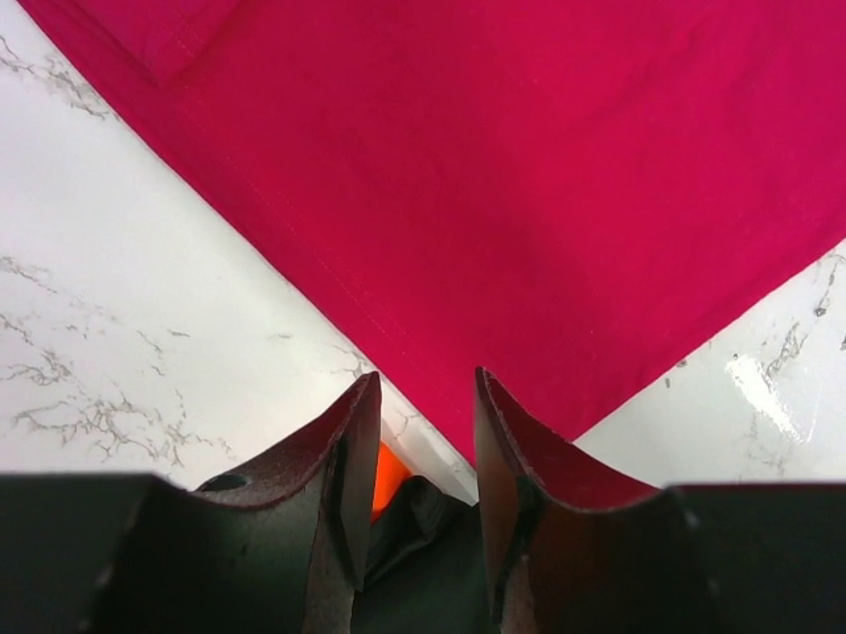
forward gap from the gripper tips along the gripper's pointing direction to the cloth near (545, 192) ... 10.1 cm
the cloth near (545, 192) horizontal side vs hand ... Right
